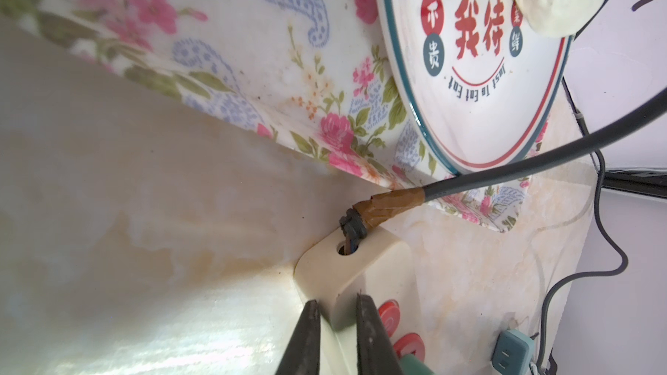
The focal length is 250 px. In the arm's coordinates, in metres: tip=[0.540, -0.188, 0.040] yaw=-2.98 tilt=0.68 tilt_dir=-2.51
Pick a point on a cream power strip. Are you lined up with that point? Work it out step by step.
Cream power strip: at (365, 269)
Going straight down, the gripper lands at: (334, 316)
Offset right in the image: about 0.011 m
Offset up in the image: about 0.016 m
Image right, in the arm's axes = (cos(yaw), sin(yaw)) = (cos(-2.98), sin(-2.98)) = (-0.987, -0.161)
Image up, in the arm's axes = (-sin(yaw), cos(yaw)) = (0.161, -0.987)
Move = offset right * image right + offset up * image up = 0.011 * (-0.987, -0.161) + 0.016 * (0.161, -0.987) = (-0.008, -0.018) m
Goal = tip + move = (0.540, -0.188) + (-0.008, -0.018) = (0.532, -0.206) m
Distance to move = sqrt((-0.008)^2 + (-0.018)^2) = 0.01970 m
Lined up (within 0.02 m)? 0.01970 < 0.02, so yes
